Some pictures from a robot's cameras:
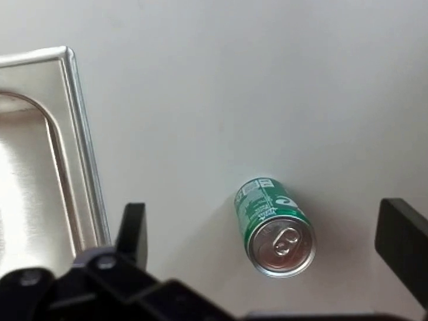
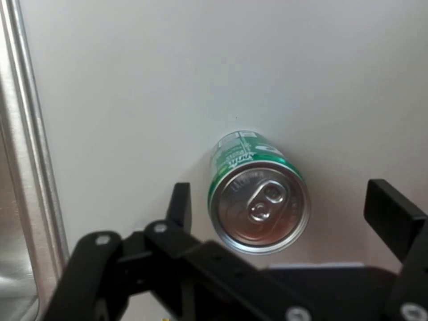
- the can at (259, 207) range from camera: 0.183 meters
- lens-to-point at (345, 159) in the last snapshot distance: 0.268 meters
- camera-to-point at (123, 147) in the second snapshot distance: 0.265 meters
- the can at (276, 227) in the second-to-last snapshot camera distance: 0.344 meters
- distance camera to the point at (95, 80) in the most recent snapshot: 0.252 meters
